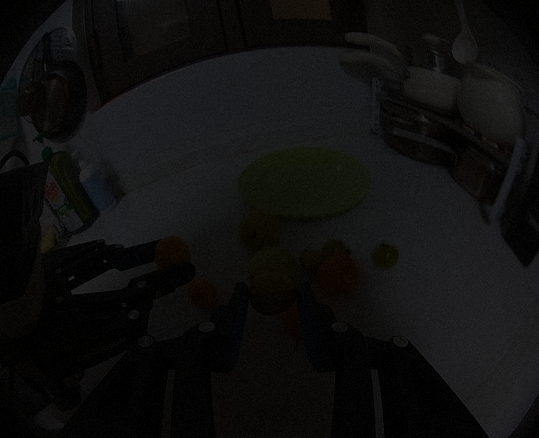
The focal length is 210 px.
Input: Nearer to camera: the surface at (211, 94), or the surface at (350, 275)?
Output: The surface at (350, 275), it seems.
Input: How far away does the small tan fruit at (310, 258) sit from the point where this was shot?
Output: 21.1 cm, roughly.
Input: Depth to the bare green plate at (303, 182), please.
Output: Estimated at 34.7 cm.
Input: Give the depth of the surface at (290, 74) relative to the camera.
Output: Approximately 37.8 cm.
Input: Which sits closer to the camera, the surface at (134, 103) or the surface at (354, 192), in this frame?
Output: That would be the surface at (354, 192).
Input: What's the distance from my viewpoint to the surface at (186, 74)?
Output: About 32.8 cm.
